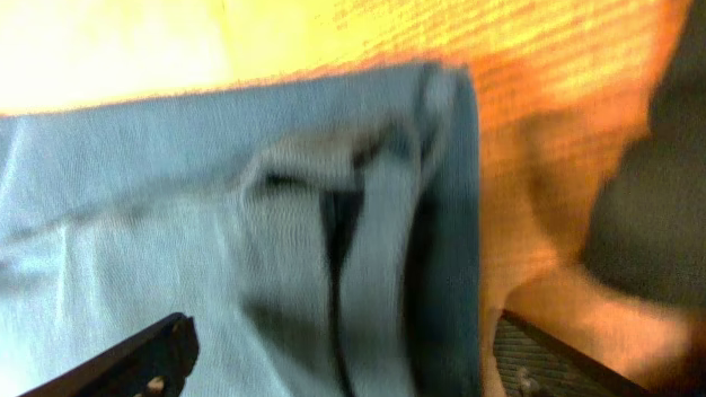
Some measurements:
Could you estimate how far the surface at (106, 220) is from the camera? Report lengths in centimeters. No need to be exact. 16 centimeters
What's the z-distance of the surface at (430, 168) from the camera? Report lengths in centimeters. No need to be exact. 10 centimeters
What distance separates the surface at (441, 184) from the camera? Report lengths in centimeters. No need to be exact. 10 centimeters
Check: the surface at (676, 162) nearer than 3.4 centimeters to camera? no
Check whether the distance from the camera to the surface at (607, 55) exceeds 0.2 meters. no
